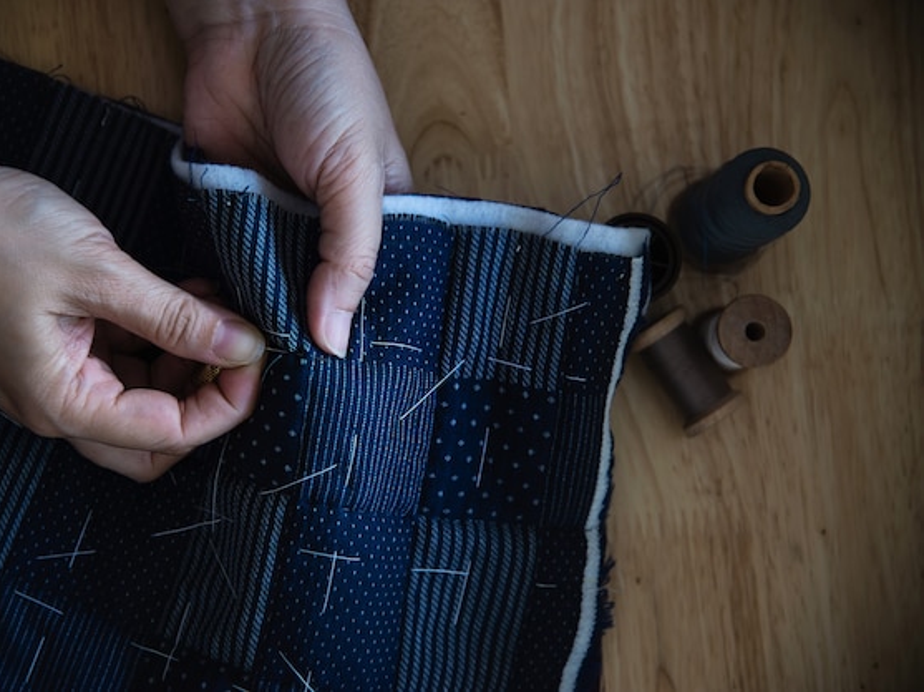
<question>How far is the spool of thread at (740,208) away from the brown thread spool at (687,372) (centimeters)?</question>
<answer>6.3 cm</answer>
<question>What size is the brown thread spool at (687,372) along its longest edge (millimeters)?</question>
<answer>42 mm</answer>
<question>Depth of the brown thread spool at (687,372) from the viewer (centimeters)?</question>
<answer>51.7 cm</answer>
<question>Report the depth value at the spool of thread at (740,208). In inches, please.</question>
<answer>19.5 in</answer>
